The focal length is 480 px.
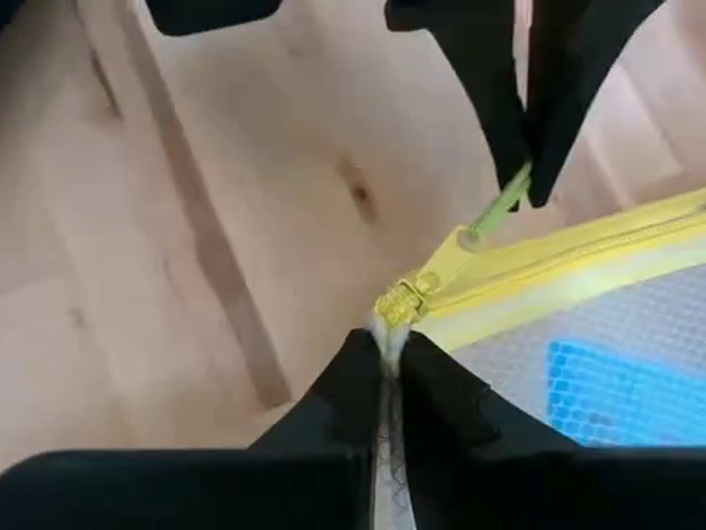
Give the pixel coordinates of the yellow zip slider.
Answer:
(399, 301)

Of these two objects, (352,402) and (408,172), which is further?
(408,172)

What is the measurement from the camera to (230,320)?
0.14 meters

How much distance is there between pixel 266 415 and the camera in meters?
0.14

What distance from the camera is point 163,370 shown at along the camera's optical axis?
13.5 cm

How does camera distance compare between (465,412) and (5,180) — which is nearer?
(465,412)

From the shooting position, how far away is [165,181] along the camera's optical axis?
15.1 cm

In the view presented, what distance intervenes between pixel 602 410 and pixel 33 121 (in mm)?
211

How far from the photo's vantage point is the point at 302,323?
0.501ft

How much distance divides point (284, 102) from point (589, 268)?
0.409ft

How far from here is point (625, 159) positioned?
0.23 metres

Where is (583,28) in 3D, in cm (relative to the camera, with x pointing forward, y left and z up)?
(13.0, -6.2, 6.4)

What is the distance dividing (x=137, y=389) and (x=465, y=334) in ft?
0.33

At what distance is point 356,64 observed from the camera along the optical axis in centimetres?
19.3

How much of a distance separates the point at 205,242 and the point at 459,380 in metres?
0.10

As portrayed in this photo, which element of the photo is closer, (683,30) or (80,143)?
(80,143)

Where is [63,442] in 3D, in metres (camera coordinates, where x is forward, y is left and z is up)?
(0.121, 0.076, -0.046)

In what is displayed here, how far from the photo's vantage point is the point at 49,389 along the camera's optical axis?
12.4 centimetres
